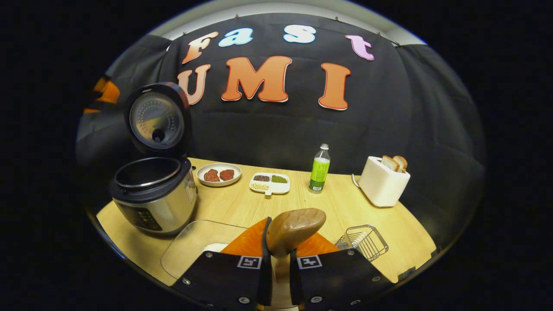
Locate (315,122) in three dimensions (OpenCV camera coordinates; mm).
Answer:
(195, -213, 680)

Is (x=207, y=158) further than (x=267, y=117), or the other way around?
(x=207, y=158)

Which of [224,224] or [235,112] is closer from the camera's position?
[224,224]

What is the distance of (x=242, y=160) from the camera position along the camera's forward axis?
79.9cm

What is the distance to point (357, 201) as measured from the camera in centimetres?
45.6

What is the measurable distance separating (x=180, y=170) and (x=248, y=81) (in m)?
0.609

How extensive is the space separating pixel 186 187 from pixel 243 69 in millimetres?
710

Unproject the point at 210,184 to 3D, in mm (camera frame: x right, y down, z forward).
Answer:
(-273, 117, 510)

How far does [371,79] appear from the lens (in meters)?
0.543

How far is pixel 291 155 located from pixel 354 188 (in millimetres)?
385

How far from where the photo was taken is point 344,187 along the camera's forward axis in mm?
573

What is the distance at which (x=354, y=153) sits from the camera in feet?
2.318

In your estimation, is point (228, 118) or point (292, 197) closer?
point (292, 197)

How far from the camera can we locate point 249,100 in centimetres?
67.0

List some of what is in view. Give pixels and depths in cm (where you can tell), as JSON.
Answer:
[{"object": "wooden spoon", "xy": [295, 230], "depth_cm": 7.3}, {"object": "glass rice container", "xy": [194, 246]}, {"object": "open rice cooker", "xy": [151, 194]}]

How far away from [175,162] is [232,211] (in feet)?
0.793

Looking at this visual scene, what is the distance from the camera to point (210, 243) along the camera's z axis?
23.4cm

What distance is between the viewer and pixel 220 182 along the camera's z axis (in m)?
0.515
